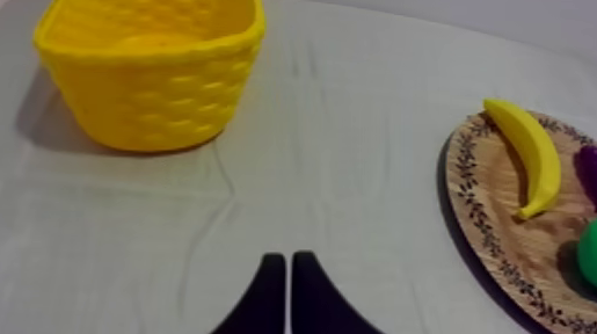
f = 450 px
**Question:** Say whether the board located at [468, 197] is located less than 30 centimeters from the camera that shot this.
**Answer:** No

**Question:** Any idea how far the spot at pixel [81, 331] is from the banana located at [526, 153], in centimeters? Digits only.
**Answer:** 45.5

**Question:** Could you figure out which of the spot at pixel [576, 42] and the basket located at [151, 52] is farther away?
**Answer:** spot at pixel [576, 42]

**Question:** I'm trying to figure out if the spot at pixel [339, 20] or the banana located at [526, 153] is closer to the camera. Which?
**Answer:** banana located at [526, 153]

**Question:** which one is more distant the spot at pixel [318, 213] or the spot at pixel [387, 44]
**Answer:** spot at pixel [387, 44]

